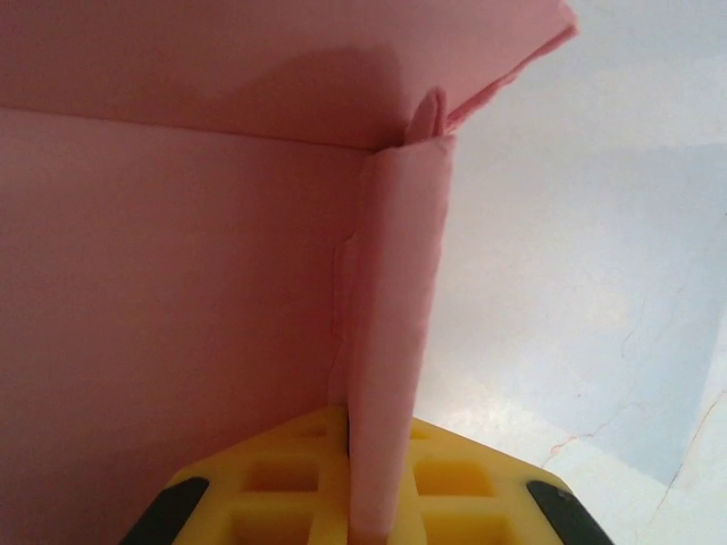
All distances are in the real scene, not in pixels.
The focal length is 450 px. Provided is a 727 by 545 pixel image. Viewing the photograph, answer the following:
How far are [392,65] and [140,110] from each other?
41mm

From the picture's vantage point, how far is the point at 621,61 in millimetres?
119

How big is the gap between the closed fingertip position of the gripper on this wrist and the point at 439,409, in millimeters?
24

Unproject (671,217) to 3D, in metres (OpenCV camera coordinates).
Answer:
(0.106, -0.019, 0.151)

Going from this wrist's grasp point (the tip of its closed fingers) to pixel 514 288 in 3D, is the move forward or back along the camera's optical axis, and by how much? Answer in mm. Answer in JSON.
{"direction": "forward", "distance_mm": 21}

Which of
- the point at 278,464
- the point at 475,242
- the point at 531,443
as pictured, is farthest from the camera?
the point at 531,443

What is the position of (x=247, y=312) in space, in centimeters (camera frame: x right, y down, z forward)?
(-2.0, 0.7, 7.8)

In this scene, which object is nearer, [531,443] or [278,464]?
[278,464]

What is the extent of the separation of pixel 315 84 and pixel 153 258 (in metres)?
0.038

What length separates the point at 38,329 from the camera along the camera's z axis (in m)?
0.062

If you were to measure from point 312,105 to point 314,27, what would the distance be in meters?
0.011

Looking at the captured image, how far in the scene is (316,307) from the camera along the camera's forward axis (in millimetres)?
85

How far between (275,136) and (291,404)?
0.165 ft

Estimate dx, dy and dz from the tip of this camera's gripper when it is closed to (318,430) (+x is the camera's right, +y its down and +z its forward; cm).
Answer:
(-0.9, -0.5, -1.4)

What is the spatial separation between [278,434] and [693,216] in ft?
0.536

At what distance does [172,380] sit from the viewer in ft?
0.243

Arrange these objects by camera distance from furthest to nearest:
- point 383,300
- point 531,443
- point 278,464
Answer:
point 531,443 → point 278,464 → point 383,300

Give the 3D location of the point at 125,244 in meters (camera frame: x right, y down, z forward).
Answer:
(-0.035, -0.004, 0.066)

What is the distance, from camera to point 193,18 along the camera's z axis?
61 mm

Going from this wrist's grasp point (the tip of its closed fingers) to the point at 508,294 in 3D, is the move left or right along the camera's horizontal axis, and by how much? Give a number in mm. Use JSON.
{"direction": "right", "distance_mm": 36}

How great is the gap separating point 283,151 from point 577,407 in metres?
0.126

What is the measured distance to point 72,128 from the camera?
2.34 inches

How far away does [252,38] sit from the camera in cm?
6.5

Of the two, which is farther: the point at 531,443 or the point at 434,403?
the point at 531,443

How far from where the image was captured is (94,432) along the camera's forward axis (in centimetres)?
6.9

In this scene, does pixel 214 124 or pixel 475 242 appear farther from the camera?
pixel 475 242

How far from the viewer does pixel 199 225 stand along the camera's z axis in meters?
0.071
